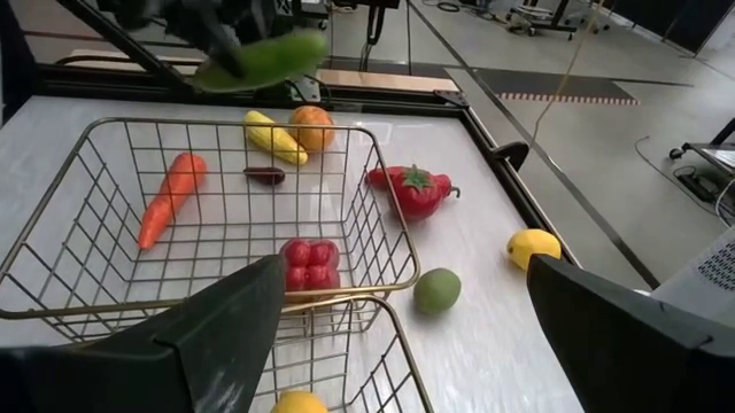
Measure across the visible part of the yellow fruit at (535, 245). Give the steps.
Real size ~ 5.8 cm
Endpoints: (510, 255), (555, 238)
Size in the image = sqrt((555 - 510)**2 + (255 - 238)**2) = 48 px
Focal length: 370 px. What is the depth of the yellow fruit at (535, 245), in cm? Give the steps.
Distance from the camera = focal length * real size / size in the image = 370 * 5.8 / 48 = 44.7 cm
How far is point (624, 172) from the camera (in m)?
2.464
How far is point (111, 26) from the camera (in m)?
0.512
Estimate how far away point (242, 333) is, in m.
0.080
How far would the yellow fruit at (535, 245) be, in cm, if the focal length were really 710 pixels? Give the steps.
Distance from the camera = focal length * real size / size in the image = 710 * 5.8 / 48 = 85.8 cm
